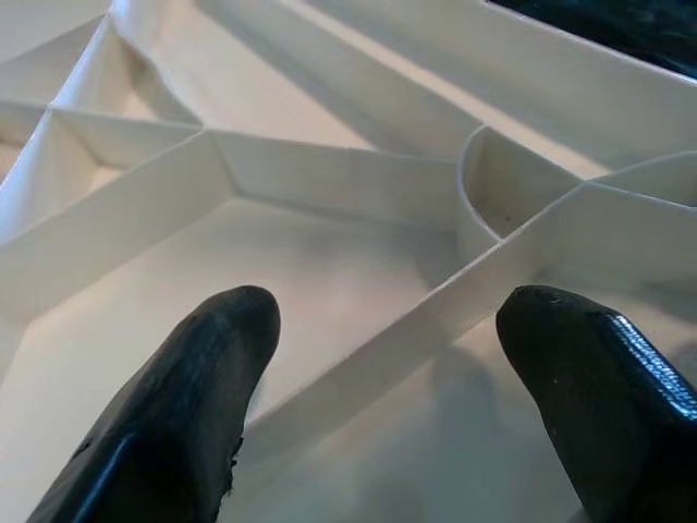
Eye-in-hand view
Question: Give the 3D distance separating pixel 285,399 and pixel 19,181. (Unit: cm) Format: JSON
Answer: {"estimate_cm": 12.4}

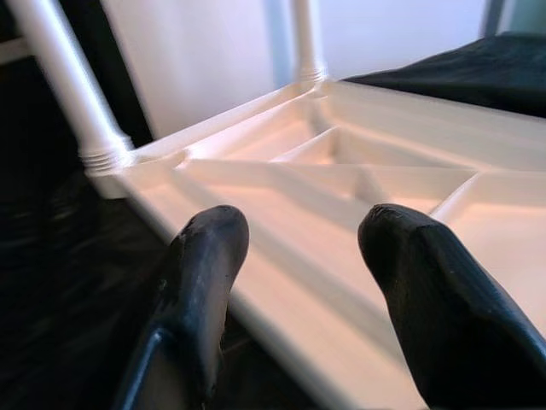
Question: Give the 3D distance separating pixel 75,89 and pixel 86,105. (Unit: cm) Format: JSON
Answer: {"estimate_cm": 1.7}

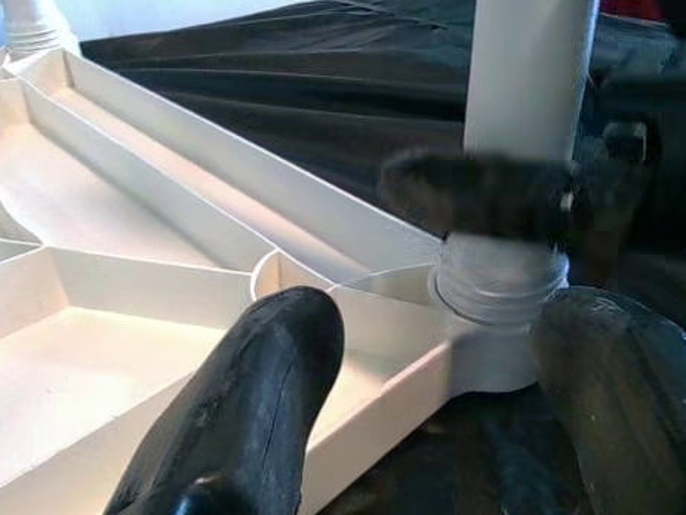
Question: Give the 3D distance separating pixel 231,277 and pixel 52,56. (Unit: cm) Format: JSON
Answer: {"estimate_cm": 32.6}

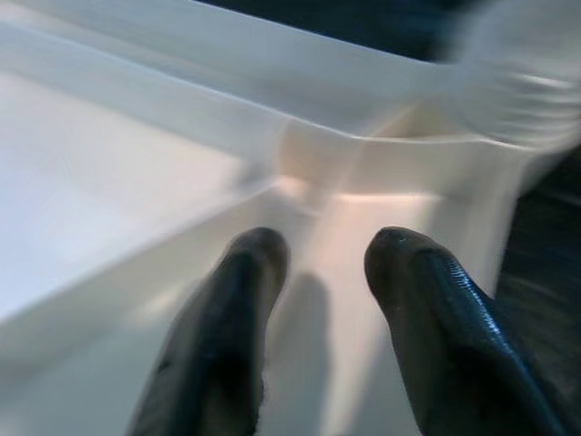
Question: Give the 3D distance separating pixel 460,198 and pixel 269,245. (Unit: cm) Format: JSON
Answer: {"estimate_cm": 10.0}

